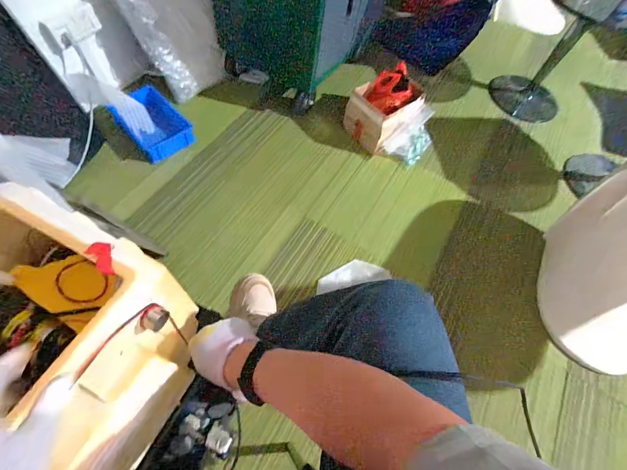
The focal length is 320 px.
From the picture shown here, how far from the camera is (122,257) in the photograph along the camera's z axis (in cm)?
41.6

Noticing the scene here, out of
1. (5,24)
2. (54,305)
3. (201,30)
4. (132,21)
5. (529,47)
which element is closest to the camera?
(54,305)

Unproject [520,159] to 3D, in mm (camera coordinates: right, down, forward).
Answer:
(948, -347, 1461)

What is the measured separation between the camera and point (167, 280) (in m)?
0.458

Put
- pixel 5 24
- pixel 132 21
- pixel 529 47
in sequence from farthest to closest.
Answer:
pixel 529 47 → pixel 132 21 → pixel 5 24

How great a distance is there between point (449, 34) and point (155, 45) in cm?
121.1

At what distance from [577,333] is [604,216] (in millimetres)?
535

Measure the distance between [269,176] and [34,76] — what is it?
79.1 cm

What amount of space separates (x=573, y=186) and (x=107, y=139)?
1.989 m

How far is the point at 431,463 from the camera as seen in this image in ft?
0.694

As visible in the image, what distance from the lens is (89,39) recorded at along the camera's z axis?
1.142 m

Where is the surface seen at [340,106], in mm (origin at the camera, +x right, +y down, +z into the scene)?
(123, -595, 1476)

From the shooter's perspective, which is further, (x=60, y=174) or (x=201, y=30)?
(x=201, y=30)

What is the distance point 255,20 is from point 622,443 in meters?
1.869

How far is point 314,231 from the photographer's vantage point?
44.87 inches

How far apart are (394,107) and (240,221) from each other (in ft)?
2.560

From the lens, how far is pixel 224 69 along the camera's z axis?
1.416 meters

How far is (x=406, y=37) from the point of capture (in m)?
1.403

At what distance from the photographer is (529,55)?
183.5 cm

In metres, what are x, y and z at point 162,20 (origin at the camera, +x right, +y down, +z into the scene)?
(-0.581, -0.828, 1.228)

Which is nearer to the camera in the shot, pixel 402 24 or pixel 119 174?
pixel 119 174

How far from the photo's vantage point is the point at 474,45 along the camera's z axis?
6.865 feet

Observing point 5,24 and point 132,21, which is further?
point 132,21
